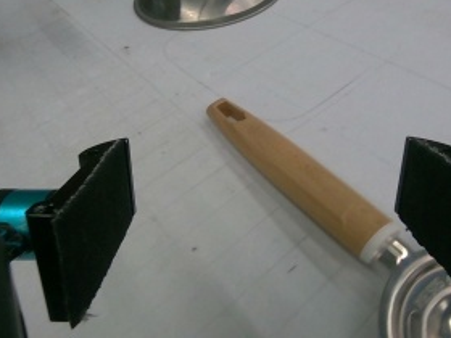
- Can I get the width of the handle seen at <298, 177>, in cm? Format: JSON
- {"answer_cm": 2.1}
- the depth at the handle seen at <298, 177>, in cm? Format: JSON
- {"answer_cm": 15.9}
